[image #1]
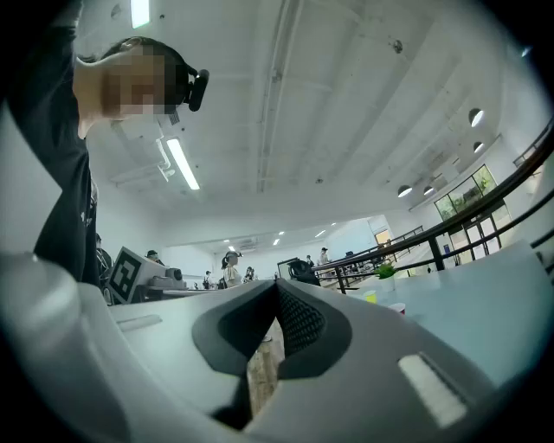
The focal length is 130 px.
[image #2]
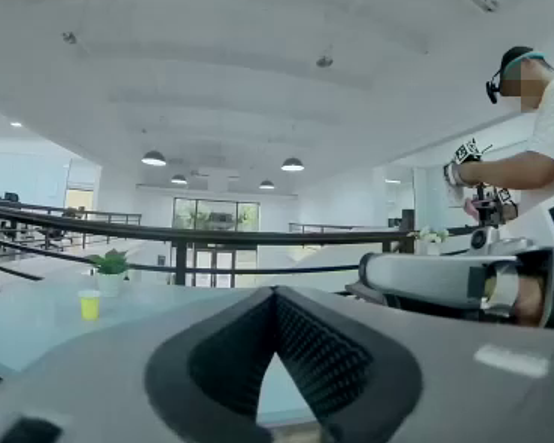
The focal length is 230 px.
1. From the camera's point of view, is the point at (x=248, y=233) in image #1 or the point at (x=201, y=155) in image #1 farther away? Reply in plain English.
My answer is the point at (x=248, y=233) in image #1.
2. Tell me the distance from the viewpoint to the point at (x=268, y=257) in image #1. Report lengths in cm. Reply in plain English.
I'd say 566 cm.
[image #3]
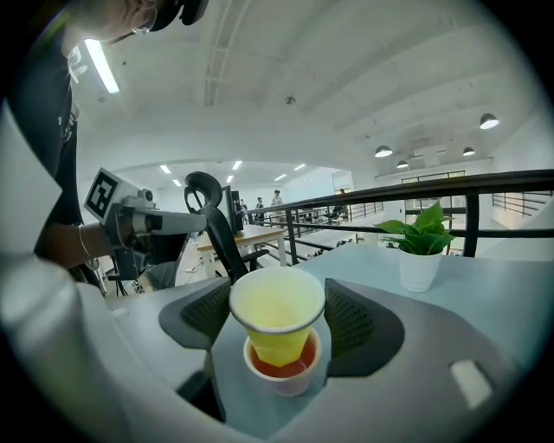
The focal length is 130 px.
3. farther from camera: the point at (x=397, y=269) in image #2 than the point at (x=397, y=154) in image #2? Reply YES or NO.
NO
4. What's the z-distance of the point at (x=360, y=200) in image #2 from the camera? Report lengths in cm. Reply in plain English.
Maybe 487 cm.
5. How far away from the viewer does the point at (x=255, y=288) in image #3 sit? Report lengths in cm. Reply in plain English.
Roughly 9 cm from the viewpoint.
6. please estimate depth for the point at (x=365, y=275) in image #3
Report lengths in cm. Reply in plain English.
Its depth is about 34 cm.
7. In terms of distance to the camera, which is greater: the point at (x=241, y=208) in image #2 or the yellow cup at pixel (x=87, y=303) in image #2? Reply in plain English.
The point at (x=241, y=208) in image #2 is farther.
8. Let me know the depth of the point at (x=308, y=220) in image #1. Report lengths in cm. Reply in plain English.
403 cm or so.
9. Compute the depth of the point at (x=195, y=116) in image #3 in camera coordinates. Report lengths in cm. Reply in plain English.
The depth is 210 cm.
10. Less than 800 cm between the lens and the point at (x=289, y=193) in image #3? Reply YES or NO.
YES
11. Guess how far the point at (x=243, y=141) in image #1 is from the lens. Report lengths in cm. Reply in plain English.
It's 241 cm away.
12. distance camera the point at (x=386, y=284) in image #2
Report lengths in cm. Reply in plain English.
Maybe 14 cm.
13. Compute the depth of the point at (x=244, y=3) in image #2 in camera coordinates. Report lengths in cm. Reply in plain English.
The camera is 198 cm from the point at (x=244, y=3) in image #2.
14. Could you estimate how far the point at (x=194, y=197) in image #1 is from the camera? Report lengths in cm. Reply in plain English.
339 cm.
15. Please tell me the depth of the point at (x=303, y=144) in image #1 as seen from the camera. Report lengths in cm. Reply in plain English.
About 293 cm.
